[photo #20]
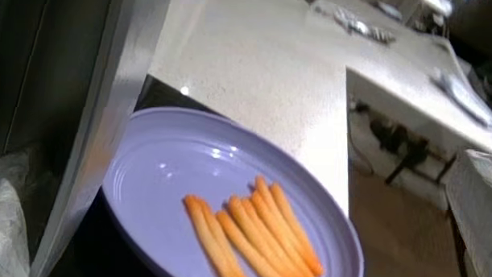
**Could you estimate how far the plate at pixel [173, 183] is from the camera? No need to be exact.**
37 cm

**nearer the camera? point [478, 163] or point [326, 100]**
point [478, 163]

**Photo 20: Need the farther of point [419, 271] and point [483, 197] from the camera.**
point [419, 271]

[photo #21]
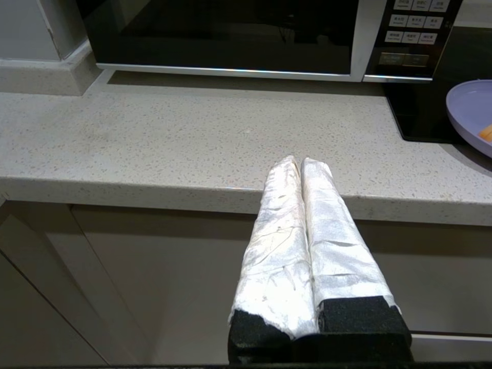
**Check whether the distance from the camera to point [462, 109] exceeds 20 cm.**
yes

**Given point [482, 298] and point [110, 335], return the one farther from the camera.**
point [110, 335]

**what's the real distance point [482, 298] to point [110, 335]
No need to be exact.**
69 cm

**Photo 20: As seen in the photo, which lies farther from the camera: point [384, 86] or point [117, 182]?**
point [384, 86]

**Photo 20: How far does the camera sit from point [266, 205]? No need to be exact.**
39 cm

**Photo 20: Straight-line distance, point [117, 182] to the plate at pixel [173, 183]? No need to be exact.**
5 cm

